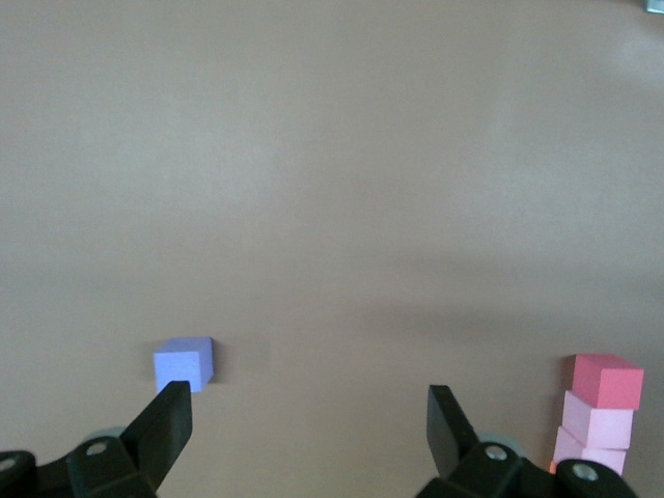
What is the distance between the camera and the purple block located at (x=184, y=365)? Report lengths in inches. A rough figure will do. roughly 22 inches
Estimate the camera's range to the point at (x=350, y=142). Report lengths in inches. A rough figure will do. roughly 23 inches
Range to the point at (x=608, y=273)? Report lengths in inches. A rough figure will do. roughly 24 inches
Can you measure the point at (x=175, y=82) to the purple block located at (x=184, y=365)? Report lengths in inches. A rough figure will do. roughly 15 inches
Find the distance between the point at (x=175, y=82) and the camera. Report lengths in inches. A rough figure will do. roughly 22 inches
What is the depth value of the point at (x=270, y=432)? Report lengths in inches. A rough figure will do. roughly 24 inches
